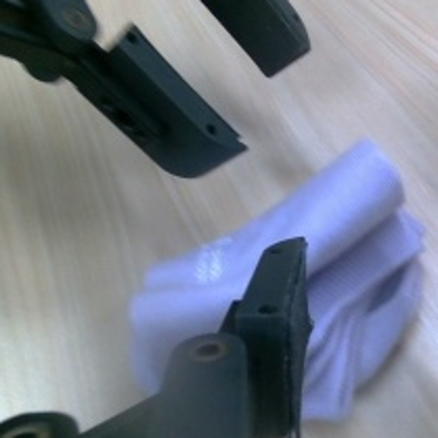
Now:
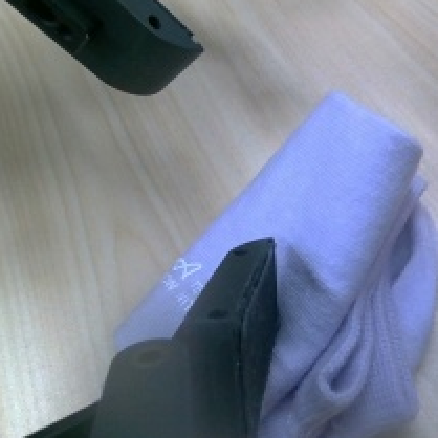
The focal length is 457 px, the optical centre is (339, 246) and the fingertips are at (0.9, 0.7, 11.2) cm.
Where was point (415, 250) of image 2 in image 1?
[396, 296]
